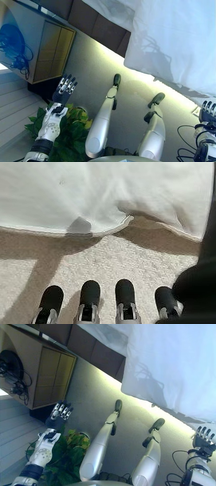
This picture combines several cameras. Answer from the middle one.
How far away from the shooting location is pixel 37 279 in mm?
170

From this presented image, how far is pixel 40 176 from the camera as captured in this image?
0.481 ft

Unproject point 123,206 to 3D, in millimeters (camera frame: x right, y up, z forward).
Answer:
(11, 25, 166)

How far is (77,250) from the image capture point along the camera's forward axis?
177mm

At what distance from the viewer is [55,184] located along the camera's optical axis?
151mm

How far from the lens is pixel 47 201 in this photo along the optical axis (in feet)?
0.505

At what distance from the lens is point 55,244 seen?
0.571 ft

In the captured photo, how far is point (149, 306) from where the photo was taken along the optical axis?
17.7 cm

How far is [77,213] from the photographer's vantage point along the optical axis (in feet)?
0.535

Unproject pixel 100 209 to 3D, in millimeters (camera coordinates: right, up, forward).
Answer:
(-5, 23, 166)

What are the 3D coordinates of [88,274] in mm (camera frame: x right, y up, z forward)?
(-13, -23, 177)

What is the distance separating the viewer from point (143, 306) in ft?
0.579
